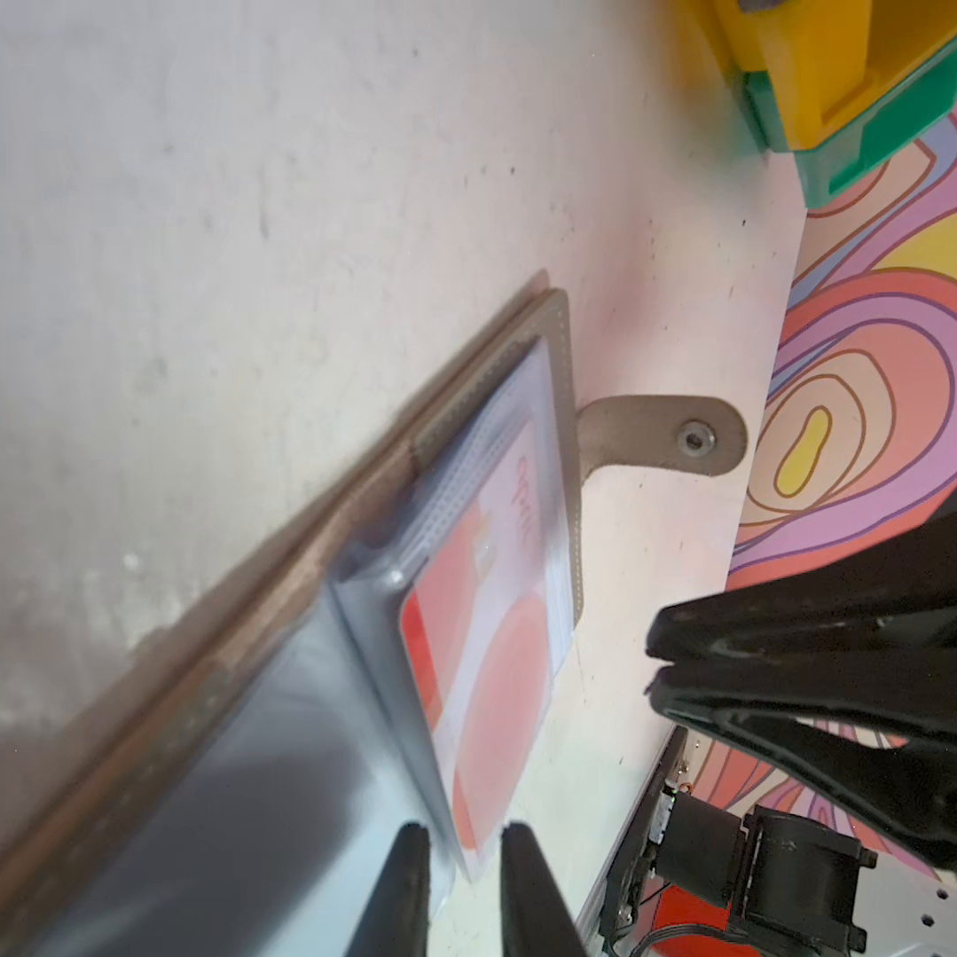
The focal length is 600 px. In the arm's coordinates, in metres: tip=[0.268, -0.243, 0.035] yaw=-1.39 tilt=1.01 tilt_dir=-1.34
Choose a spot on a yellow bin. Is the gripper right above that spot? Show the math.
Yellow bin: pixel (788, 35)
Going straight down, the gripper lands at: (366, 812)
Gap right in the picture ≈ 0.135 m
Gap up in the picture ≈ 0.126 m
Picture right, in the arm's axes = (cos(yaw), sin(yaw)) = (cos(-1.39), sin(-1.39)) = (0.180, -0.984)
Picture up, in the arm's axes = (-sin(yaw), cos(yaw)) = (0.984, 0.180)
Move = gap right × picture right + gap up × picture up = 0.135 × (0.180, -0.984) + 0.126 × (0.984, 0.180) = (0.148, -0.110) m
Target = tip + move = (0.268, -0.243) + (0.148, -0.110) = (0.416, -0.353) m
Distance to move = √(0.148² + (-0.110)²) = 0.184 m
Lined up (within 0.02 m)? 0.184 ≥ 0.02, so no
